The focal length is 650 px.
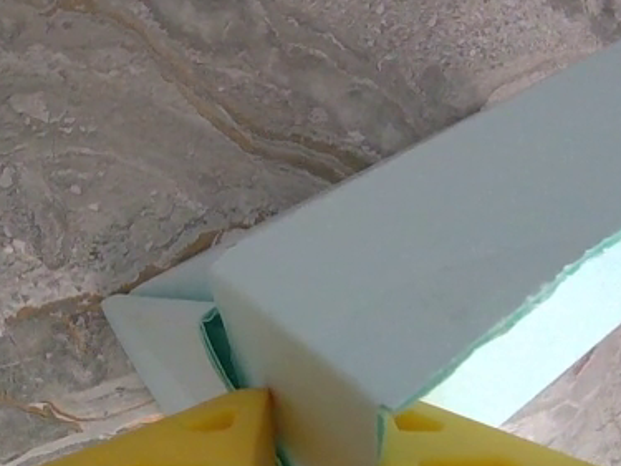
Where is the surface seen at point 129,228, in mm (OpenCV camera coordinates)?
(-52, -2, 188)

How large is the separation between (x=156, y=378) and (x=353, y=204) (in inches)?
3.46

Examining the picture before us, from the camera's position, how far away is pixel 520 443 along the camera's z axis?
75 mm

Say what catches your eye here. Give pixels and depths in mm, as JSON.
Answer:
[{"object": "paper box", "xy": [494, 249], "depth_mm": 90}]

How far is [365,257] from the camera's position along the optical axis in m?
0.091

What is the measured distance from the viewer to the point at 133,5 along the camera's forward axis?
0.191 meters

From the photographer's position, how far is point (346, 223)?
98mm

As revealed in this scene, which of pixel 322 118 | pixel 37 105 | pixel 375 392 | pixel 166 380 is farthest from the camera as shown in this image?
pixel 322 118

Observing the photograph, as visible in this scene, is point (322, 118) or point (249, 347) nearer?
point (249, 347)

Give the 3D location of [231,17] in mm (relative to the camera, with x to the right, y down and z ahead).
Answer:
(-26, -69, 205)

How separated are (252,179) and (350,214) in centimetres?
11.0

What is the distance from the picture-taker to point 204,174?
0.651ft

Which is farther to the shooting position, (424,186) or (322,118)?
(322,118)

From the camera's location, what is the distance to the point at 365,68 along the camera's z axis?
0.225 meters

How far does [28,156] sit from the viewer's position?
17.7 cm

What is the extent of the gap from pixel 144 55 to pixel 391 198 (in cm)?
12.0

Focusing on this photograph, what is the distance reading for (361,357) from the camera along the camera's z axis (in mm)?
78
